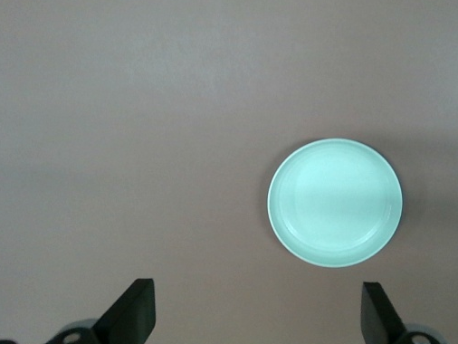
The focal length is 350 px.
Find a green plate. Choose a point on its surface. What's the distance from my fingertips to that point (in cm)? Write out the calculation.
Where the fingertips would meet: pixel (259, 298), depth: about 16.4 cm
Green plate: pixel (334, 205), depth: about 54.6 cm
Ahead = object depth - fingertip depth = 54.6 - 16.4 = 38.2 cm
Right of the fingertips: about 9.2 cm
Down from the fingertips: about -0.1 cm
Distance = sqrt(ahead^2 + right^2 + down^2) = sqrt(38.2^2 + 9.2^2 + (-0.1)^2) = 39.3 cm
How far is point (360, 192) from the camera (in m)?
0.539
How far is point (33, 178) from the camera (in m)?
0.573
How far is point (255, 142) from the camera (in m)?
0.539
